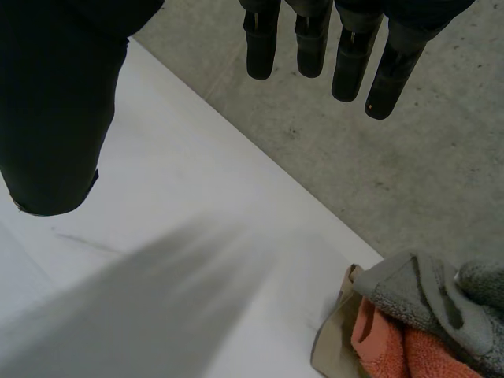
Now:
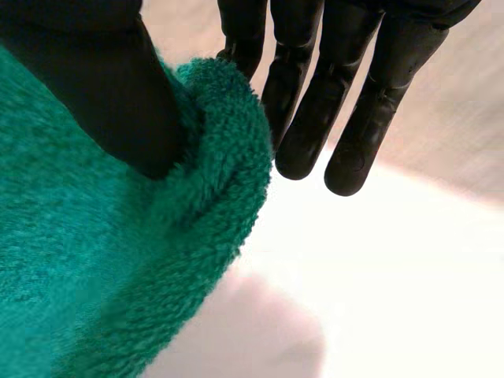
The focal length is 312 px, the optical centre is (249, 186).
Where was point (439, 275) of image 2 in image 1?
[290, 257]
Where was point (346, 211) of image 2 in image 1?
[242, 185]
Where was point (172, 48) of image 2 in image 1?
out of view
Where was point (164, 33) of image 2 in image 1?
out of view
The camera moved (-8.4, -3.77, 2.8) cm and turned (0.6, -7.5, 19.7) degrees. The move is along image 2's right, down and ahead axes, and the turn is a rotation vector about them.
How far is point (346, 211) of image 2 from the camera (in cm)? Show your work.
Same point in image 1: (242, 185)
Lens distortion: small
Corrected for the turn = (242, 185) rotated by (-0.6, 7.5, -19.7) degrees = (283, 184)
Disparity in x = 283 - 346 = -63 px
Pixels from centre = 283 - 249 = 34 px
Depth = (focal length · move right - pixels from centre · move ahead) / disparity = (312 · (-8.4) - 34 · 2.8) / (-63) = (-2620.8 - 95.2) / (-63) = -2716 / (-63) = 43.1 cm
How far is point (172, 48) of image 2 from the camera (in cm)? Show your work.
Same point in image 1: out of view, so can't triangulate
Depth ≈ 72.2 cm
